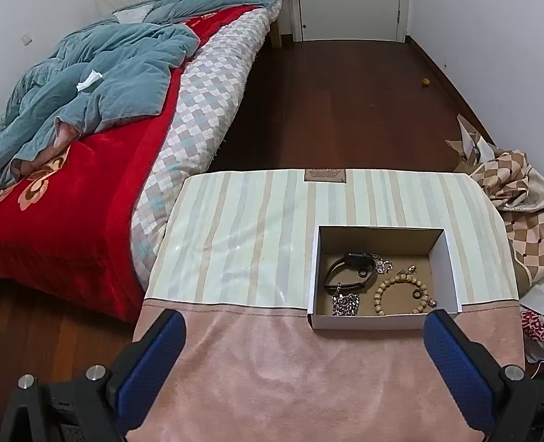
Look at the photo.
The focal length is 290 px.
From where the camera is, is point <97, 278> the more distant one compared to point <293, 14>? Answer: nope
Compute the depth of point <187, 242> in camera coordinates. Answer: 46.9 centimetres
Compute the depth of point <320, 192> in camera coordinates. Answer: 48.6 centimetres
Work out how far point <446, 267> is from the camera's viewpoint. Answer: 31.9 centimetres
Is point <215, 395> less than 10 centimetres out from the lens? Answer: nope
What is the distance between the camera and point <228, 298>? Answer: 40.1 centimetres
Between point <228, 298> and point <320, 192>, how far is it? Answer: 23.2 centimetres
